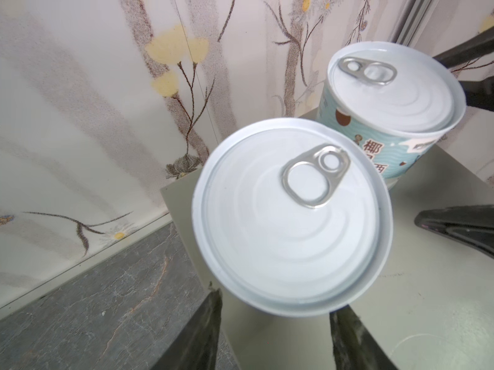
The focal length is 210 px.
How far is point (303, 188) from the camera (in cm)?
9.3
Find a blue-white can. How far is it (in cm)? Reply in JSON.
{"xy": [392, 100], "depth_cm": 11.2}
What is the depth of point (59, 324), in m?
0.394
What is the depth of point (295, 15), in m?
0.386
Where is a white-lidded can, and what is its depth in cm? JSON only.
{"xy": [291, 207], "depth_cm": 8.9}
